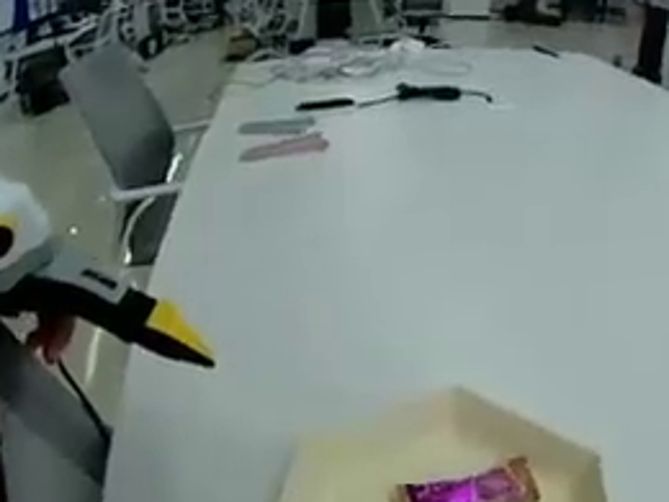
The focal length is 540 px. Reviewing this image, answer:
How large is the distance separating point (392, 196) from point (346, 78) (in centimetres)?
72.2

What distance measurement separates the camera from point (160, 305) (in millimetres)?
331

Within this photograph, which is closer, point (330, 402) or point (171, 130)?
point (330, 402)

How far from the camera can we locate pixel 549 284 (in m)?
0.520

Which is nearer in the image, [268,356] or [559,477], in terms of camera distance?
[559,477]

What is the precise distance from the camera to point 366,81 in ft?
4.232

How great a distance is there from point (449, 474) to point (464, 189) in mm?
469

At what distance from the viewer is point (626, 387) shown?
384mm

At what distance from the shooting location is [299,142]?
93.0cm

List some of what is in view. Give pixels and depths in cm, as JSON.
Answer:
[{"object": "tray", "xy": [317, 498], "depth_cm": 32.6}]

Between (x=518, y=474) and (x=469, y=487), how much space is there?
36 millimetres

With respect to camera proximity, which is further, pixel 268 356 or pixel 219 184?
pixel 219 184

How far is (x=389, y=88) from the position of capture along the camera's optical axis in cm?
120.7

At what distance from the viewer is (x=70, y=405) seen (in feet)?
1.314

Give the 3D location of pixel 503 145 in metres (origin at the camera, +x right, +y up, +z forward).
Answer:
(0.276, 0.182, 0.873)

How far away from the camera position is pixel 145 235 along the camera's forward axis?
4.876 ft

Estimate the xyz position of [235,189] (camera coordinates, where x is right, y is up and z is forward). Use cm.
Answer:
(-14.9, 9.1, 79.5)

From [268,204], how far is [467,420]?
1.495ft
